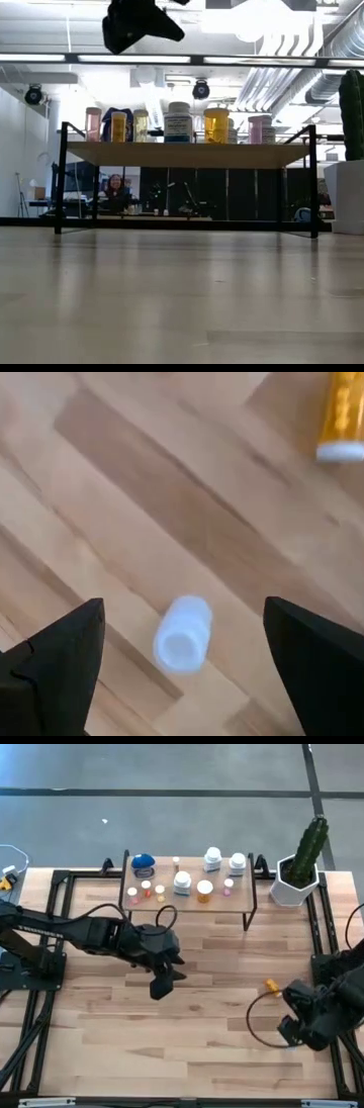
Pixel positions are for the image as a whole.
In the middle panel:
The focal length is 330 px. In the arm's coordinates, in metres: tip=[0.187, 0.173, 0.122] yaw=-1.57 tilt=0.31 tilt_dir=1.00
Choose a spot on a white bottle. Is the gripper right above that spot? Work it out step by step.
White bottle: at (181, 636)
Spot straight below the gripper: (221, 543)
Gap right in the image ~ -0.017 m
Gap up in the image ~ -0.045 m
Image right, in the arm's axes = (cos(yaw), sin(yaw)) = (cos(-1.57), sin(-1.57)) = (0.001, -1.000)
Image up, in the arm's axes = (-sin(yaw), cos(yaw)) = (1.000, 0.001)
Move = gap right * image right + gap up * image up = -0.017 * (0.001, -1.000) + (-0.045) * (1.000, 0.001) = (-0.045, 0.017) m
Target = tip + move = (0.187, 0.173) + (-0.045, 0.017) = (0.142, 0.190) m
Distance to move = sqrt((-0.045)**2 + 0.017**2) = 0.048 m
Lined up (within 0.02 m)? 0.048 >= 0.02, so no
